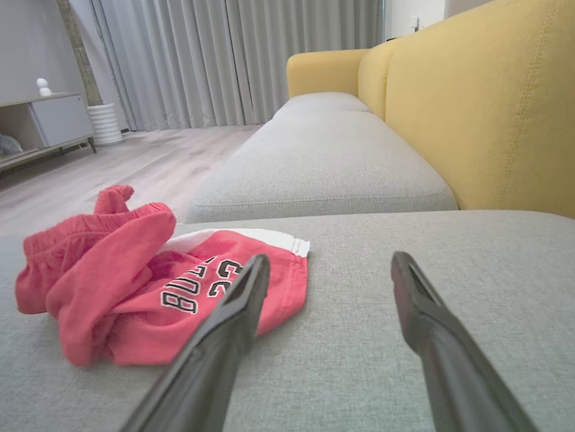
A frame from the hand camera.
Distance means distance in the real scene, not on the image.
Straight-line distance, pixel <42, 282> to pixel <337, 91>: 2.65 m.
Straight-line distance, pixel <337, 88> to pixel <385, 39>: 0.94 m.
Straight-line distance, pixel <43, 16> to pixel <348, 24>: 2.67 m.
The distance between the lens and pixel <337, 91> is 2.58 m.
